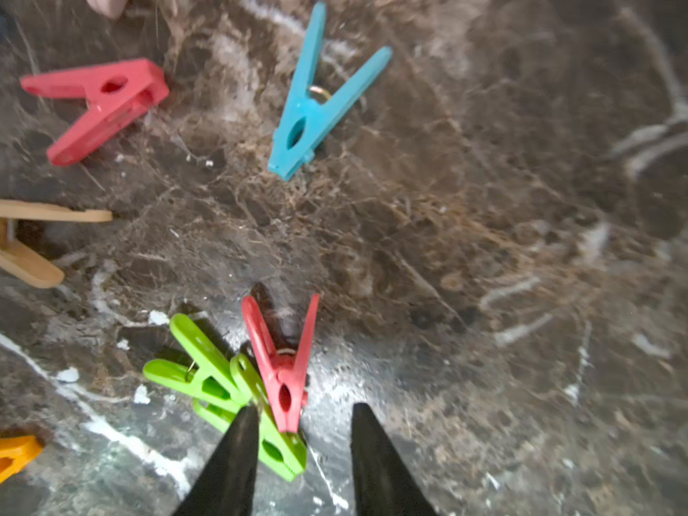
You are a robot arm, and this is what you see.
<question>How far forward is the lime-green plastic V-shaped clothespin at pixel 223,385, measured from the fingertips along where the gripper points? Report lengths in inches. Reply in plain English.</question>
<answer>The gripper's remaining advance to be level with the lime-green plastic V-shaped clothespin at pixel 223,385 is 1.1 in.</answer>
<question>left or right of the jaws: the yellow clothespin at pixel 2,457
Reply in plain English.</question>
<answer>To grasp the yellow clothespin at pixel 2,457, the jaws have to slide left.</answer>
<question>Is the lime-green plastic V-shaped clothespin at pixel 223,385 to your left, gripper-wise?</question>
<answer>Yes.</answer>
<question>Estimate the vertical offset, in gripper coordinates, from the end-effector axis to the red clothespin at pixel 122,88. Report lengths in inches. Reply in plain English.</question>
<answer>For the arm to point straight at the red clothespin at pixel 122,88, its up/down shift in the end effector's frame is 3.6 in up.</answer>
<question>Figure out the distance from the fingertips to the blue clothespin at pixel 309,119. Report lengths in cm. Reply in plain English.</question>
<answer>The blue clothespin at pixel 309,119 lies roughly 9.7 cm from the fingertips.</answer>
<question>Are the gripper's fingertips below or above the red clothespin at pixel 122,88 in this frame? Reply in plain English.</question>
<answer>The gripper's fingertips appear below the red clothespin at pixel 122,88 in the frame.</answer>
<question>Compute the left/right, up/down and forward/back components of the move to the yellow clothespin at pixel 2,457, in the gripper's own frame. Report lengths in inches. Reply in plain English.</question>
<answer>The fingertips will meet the yellow clothespin at pixel 2,457 after a gripper-frame move of 6.0 in to the left, 2.5 in down and 1.0 in forward.</answer>
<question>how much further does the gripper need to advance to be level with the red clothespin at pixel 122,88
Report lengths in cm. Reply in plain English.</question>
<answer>The forward offset of the red clothespin at pixel 122,88 from the gripper's fingertips along the tool axis is 6.0 cm.</answer>
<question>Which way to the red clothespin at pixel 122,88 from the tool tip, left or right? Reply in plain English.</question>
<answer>To reach the red clothespin at pixel 122,88, the hand has to go left.</answer>
